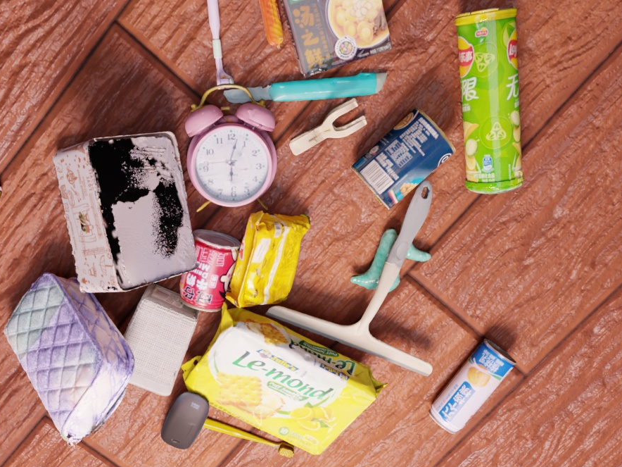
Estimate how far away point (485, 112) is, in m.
0.761
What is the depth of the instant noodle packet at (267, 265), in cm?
83.8
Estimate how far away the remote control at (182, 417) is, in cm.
90.8
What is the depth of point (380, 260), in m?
0.858
